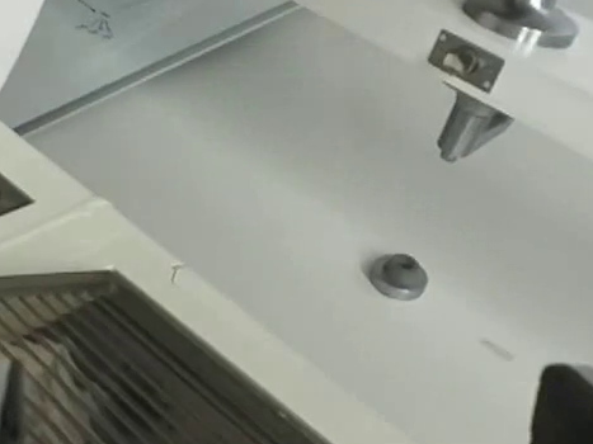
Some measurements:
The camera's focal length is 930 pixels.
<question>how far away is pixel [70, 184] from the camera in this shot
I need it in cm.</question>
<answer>42.9 cm.</answer>
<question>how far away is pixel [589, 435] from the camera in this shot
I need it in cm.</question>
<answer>15.4 cm.</answer>
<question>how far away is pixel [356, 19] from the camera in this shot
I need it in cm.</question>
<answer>74.4 cm.</answer>
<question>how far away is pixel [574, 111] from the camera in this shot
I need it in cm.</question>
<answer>69.6 cm.</answer>
